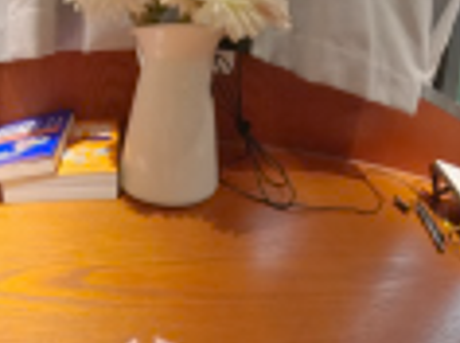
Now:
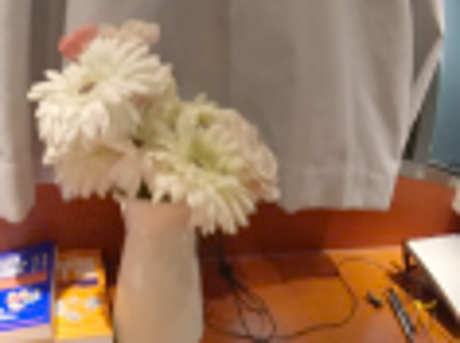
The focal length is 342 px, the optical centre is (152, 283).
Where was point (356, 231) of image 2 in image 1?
[384, 148]
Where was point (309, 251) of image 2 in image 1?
[336, 156]
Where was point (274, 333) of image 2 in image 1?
[294, 200]
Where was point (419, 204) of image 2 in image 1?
[448, 138]
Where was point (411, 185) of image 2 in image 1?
[440, 113]
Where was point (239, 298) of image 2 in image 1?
[259, 168]
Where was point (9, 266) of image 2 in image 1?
[23, 126]
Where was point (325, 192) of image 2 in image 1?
[347, 75]
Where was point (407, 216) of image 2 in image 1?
[436, 146]
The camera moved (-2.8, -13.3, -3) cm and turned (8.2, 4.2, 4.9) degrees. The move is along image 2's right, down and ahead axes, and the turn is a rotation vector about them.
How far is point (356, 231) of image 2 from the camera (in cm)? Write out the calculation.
Match in image 1: (384, 148)
Lens distortion: too large to triangulate
Depth by eye ≈ 68.9 cm
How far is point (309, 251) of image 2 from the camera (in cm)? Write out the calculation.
Match in image 1: (336, 156)
Lens distortion: too large to triangulate
Depth by eye ≈ 69.2 cm
